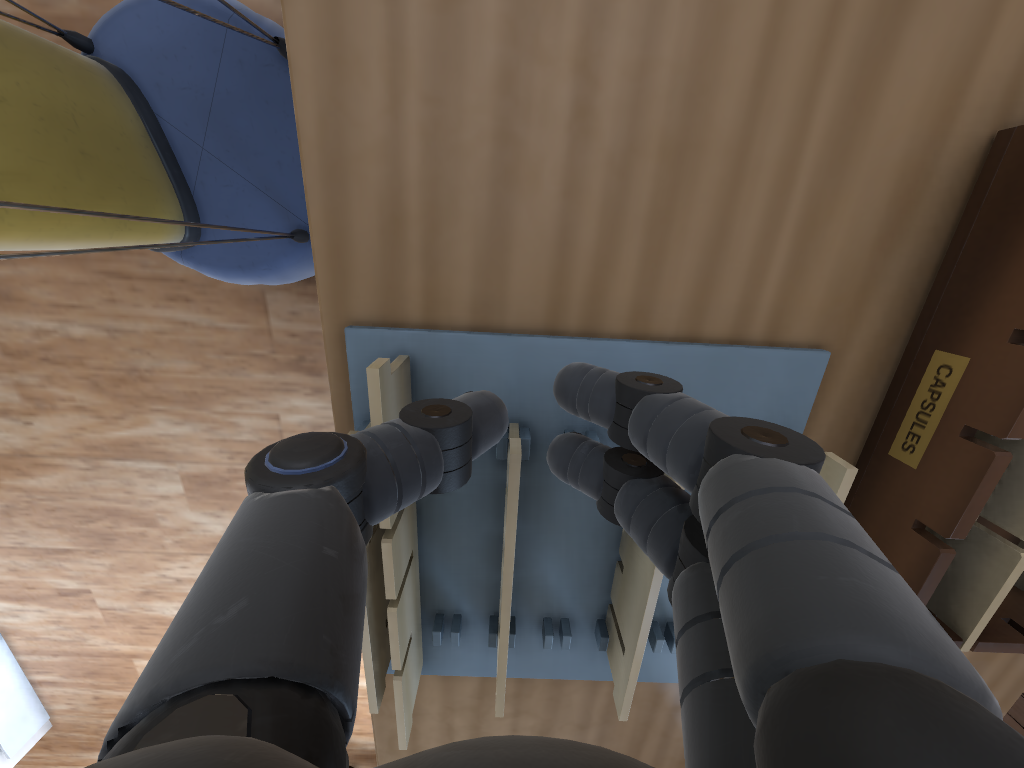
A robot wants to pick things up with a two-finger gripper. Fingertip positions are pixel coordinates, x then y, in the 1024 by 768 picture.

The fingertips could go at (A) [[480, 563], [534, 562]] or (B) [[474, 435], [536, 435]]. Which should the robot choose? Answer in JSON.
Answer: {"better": "A", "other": "off_balance"}

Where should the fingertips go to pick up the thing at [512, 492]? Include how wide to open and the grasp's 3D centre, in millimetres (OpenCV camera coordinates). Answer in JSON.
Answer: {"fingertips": [[487, 565], [526, 566]], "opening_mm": 27, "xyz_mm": [-4, 124, 257]}

